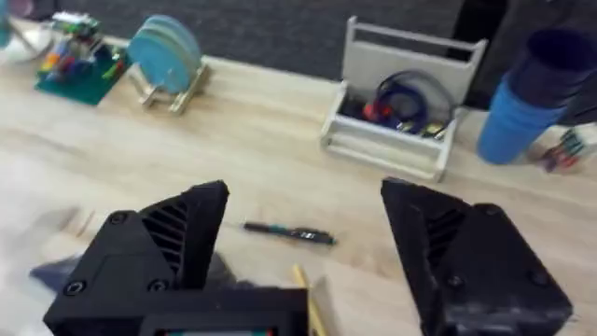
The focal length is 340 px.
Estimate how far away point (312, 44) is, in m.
1.991
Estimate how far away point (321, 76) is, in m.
1.858
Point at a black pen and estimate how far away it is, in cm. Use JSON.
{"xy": [303, 233], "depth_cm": 47.0}
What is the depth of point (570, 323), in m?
0.393
